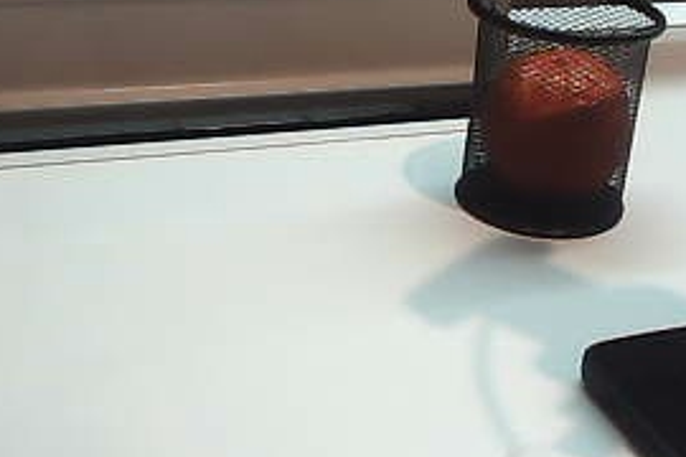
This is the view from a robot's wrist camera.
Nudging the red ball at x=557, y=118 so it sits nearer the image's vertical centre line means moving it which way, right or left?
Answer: left
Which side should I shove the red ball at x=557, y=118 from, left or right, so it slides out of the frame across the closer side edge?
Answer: left
